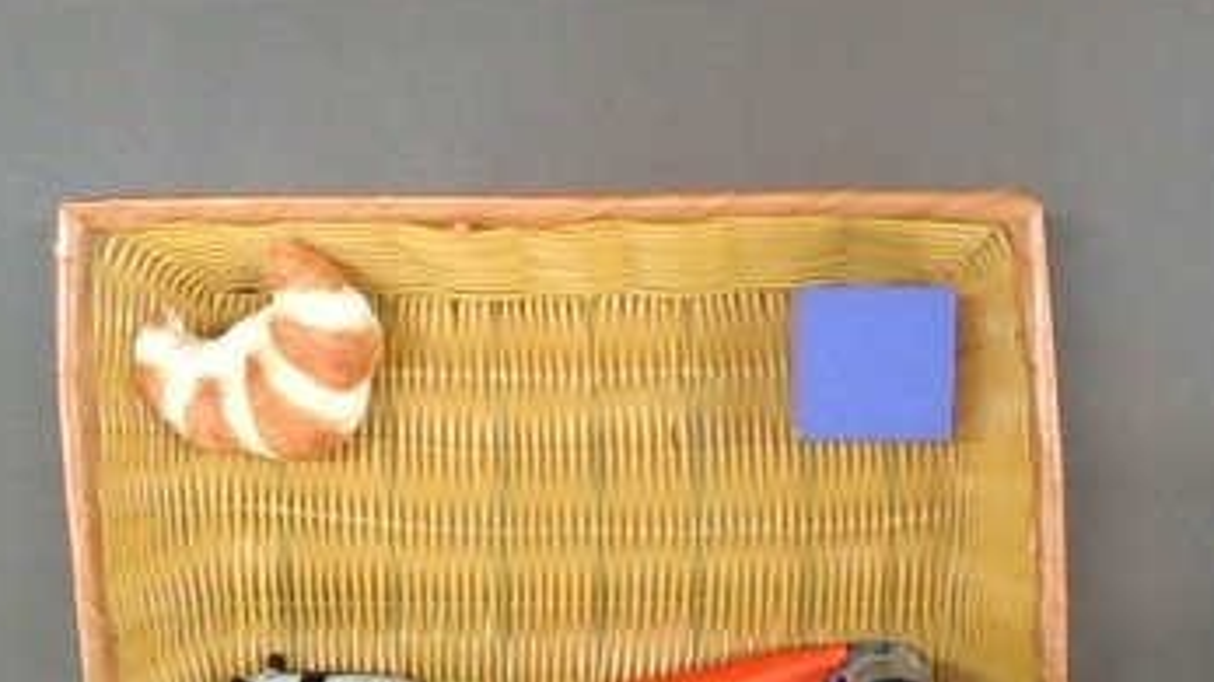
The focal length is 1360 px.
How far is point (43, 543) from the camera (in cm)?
60.8
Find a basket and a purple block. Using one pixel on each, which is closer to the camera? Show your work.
Basket: pixel (579, 501), depth ≈ 60.2 cm
Purple block: pixel (872, 351), depth ≈ 53.5 cm
Compare the depths: 53.5 < 60.2
Answer: purple block
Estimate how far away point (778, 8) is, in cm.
59.3
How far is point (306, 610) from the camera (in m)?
0.606
